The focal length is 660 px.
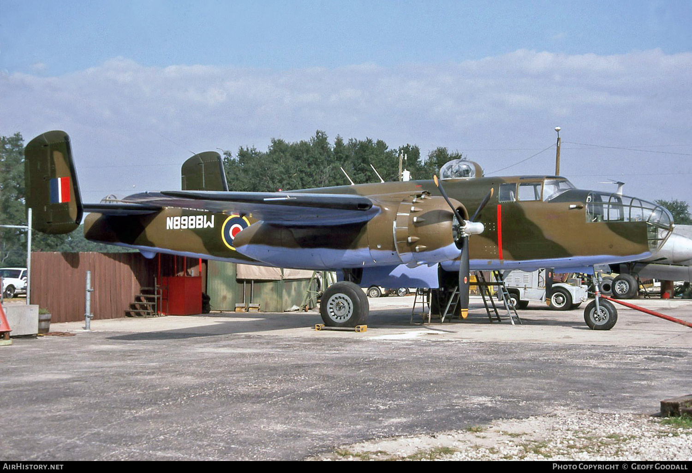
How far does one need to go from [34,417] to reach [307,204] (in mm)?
8661

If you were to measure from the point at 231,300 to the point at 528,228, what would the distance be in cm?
1250

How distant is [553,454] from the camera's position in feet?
16.5

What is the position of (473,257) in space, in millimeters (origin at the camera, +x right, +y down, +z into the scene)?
(3277, 541, 16938)

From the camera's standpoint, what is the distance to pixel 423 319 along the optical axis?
18797mm

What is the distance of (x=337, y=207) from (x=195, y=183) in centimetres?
936

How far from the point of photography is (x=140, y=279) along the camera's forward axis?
22.1 m

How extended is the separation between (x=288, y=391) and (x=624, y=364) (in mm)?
5246

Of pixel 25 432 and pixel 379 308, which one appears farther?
pixel 379 308

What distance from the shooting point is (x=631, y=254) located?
15.2m

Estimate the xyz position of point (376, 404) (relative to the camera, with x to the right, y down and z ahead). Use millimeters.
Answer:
(323, 1772, 6922)

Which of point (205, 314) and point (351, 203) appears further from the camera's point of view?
point (205, 314)

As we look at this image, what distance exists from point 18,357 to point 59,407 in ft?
15.9

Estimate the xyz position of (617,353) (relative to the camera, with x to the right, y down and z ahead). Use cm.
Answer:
(459, 198, 1112)

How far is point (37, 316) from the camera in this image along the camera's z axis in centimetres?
1430

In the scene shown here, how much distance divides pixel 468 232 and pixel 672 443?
990 centimetres

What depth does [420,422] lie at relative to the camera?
605 cm

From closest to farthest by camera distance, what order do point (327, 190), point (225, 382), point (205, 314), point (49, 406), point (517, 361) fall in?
point (49, 406)
point (225, 382)
point (517, 361)
point (327, 190)
point (205, 314)

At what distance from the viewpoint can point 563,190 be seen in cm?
1631

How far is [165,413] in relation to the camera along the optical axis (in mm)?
6500

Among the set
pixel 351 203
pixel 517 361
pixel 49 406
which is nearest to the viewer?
pixel 49 406

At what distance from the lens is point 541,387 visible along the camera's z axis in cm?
786

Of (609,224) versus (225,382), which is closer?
(225,382)
